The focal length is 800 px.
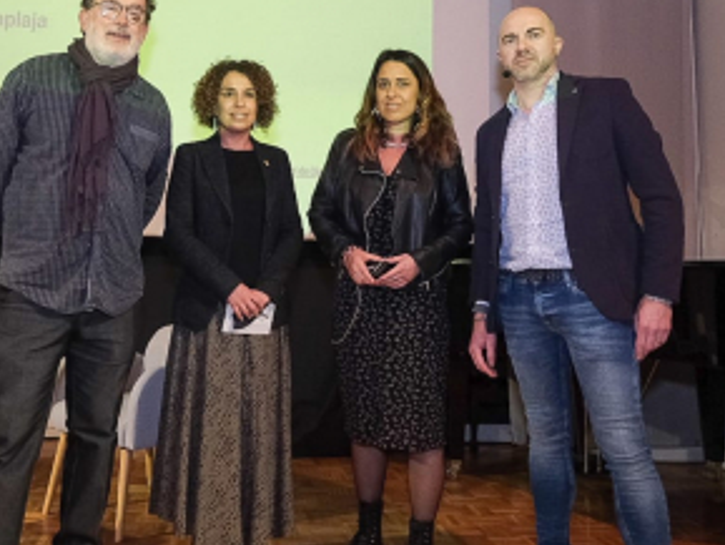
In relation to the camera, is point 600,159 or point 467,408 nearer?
point 600,159

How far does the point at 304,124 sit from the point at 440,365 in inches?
84.9

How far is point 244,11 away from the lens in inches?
159

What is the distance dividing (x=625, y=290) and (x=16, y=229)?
144 cm

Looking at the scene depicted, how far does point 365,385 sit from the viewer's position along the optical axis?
2.24 meters

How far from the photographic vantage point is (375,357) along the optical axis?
88.4 inches

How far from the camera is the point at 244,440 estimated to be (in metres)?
2.22

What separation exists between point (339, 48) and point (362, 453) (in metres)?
2.50

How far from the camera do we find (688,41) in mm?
4731

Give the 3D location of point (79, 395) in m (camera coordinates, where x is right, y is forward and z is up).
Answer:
(-0.74, 2.03, -0.32)

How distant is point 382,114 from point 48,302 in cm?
106

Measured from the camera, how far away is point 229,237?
2.24 meters

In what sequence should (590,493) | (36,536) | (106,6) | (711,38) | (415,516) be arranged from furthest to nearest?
(711,38) → (590,493) → (36,536) → (415,516) → (106,6)

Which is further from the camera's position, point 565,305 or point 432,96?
point 432,96

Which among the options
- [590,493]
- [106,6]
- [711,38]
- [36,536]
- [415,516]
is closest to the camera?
[106,6]

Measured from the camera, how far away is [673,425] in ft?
15.6

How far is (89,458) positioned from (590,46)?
374 centimetres

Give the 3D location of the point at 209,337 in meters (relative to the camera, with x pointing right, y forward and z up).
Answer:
(-0.42, 2.19, -0.18)

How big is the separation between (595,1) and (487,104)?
0.92m

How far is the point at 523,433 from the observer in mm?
4570

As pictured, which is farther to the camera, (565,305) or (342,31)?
(342,31)

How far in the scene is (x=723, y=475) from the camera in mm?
4365

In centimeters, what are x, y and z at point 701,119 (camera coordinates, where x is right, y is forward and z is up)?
(184, 473, 86)
